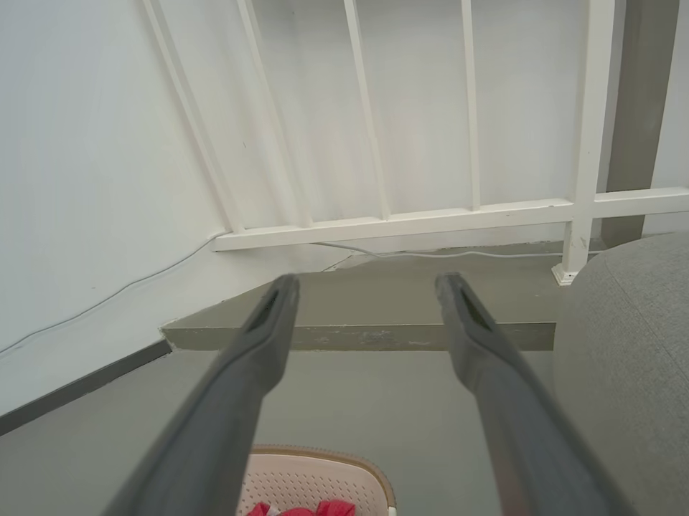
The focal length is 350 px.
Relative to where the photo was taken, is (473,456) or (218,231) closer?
(473,456)

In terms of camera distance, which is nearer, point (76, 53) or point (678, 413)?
point (678, 413)

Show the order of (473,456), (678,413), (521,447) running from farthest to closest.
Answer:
(473,456)
(678,413)
(521,447)

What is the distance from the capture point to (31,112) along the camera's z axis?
0.668 metres

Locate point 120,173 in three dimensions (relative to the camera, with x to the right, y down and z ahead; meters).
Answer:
(-0.486, -0.185, 0.772)

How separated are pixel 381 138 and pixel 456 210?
1.045ft

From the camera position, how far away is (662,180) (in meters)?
0.744

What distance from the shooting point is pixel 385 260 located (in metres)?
1.000

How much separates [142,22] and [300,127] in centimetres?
39.2

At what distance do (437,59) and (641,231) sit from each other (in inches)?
24.97

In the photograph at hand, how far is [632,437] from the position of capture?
0.272 metres

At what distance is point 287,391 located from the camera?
730mm

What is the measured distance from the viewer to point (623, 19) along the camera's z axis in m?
0.675

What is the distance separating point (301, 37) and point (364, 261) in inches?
23.41

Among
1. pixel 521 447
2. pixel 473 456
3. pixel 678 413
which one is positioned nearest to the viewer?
pixel 521 447

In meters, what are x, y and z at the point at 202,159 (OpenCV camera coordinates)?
(-0.336, -0.234, 0.841)

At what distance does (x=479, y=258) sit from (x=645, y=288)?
568 mm

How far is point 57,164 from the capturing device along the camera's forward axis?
28.10 inches

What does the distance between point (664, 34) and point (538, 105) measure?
0.815 ft

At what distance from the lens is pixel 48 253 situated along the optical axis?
0.751 meters

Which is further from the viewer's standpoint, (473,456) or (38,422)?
(38,422)

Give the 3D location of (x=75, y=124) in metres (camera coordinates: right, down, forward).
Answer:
(-0.539, -0.268, 0.705)

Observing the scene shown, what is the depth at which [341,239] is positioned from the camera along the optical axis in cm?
81.9
